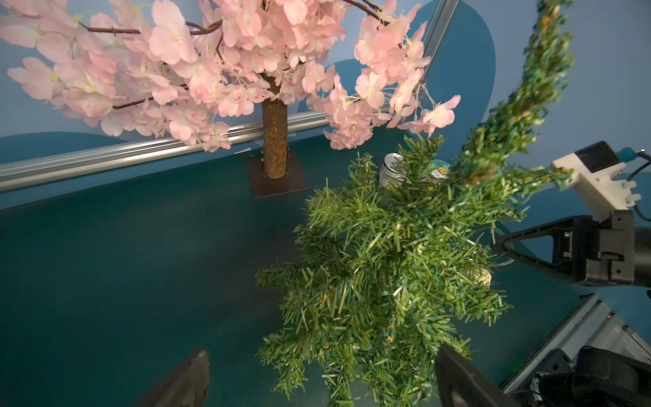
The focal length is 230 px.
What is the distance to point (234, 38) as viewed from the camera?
0.265 m

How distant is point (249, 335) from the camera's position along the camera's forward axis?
390 millimetres

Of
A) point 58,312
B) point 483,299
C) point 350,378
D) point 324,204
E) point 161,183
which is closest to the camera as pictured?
point 324,204

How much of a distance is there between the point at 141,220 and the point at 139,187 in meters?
0.088

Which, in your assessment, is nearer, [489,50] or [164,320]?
[164,320]

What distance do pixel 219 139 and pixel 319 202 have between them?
0.245m

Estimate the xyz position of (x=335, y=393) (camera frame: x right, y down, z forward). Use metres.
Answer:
(0.016, 0.176, 0.246)

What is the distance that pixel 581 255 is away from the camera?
24.2 centimetres

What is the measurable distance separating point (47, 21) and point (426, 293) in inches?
13.76

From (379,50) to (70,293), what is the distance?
58.6cm

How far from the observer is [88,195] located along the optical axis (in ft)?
1.574

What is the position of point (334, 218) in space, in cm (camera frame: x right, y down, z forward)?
(1.0, 0.0, 17.8)

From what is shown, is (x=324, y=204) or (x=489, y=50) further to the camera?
(x=489, y=50)

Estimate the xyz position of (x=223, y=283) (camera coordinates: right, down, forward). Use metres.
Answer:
(-0.183, 0.112, 0.428)

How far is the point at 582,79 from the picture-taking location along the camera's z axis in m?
0.458

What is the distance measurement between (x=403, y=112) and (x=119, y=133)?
38.0cm

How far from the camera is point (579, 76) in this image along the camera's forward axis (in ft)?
1.510

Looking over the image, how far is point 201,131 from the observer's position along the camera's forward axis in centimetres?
30.8

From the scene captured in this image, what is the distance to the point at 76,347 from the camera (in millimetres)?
346

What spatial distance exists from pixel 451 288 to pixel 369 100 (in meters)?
0.219

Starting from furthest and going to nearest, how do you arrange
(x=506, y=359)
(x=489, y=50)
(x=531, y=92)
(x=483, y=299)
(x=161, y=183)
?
(x=489, y=50) > (x=161, y=183) > (x=506, y=359) > (x=483, y=299) > (x=531, y=92)

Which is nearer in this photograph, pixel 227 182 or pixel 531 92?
pixel 531 92

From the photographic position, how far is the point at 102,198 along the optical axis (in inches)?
18.93
